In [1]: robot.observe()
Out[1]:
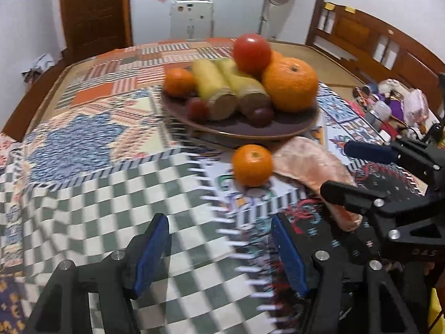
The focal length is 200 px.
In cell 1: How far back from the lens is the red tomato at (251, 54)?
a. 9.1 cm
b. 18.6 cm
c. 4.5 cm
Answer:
b
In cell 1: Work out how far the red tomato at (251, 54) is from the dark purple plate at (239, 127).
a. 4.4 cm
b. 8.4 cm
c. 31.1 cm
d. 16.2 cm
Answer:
b
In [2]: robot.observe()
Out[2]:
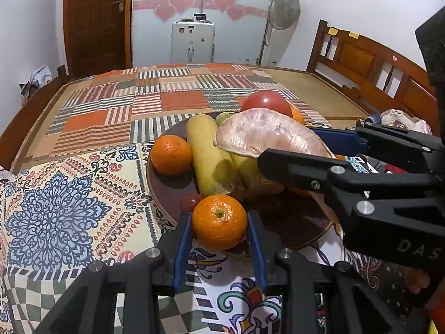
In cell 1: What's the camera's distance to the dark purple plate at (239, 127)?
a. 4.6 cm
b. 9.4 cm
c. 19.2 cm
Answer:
c
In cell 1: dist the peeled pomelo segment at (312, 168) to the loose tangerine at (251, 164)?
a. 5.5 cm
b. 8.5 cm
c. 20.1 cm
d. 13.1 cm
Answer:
a
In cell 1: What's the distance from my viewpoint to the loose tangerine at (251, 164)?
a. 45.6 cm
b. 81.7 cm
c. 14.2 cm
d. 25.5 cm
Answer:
c
